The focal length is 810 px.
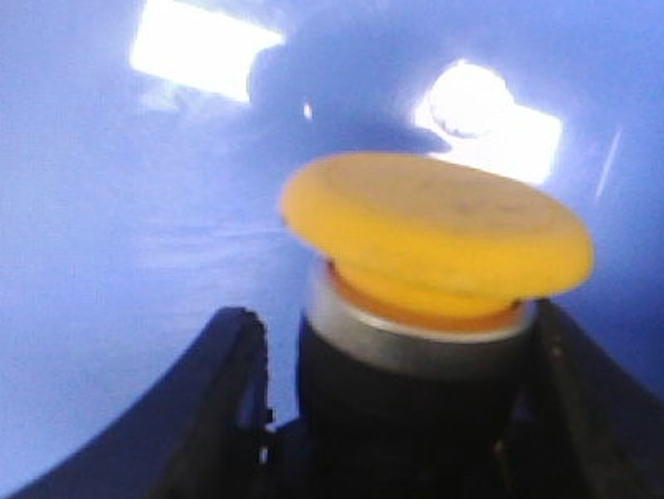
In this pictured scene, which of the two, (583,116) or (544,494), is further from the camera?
(583,116)

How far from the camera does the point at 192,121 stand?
18.1 cm

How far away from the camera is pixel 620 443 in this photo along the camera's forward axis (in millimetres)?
83

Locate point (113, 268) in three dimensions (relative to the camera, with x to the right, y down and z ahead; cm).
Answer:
(-4.9, 0.4, 18.8)

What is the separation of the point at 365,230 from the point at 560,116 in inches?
3.51

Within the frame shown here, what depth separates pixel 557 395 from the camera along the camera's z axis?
3.87 inches

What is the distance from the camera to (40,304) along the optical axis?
189 mm

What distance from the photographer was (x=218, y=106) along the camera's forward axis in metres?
0.18

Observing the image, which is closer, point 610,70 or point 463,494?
point 463,494

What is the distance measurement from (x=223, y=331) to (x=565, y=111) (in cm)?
9.9

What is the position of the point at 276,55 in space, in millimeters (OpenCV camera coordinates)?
(-12, -43, 178)

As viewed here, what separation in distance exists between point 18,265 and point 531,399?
0.12 m

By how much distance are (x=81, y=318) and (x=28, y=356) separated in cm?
1.5

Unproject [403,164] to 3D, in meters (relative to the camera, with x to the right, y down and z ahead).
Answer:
(0.011, -0.014, 0.128)

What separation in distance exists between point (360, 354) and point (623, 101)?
103mm

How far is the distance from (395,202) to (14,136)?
0.352 feet

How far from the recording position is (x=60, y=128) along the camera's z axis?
0.598 ft

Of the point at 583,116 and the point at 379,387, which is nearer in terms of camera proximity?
the point at 379,387

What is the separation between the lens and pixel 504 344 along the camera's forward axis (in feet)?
0.34

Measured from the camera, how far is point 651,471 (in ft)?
0.25

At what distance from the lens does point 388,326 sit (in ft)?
0.33
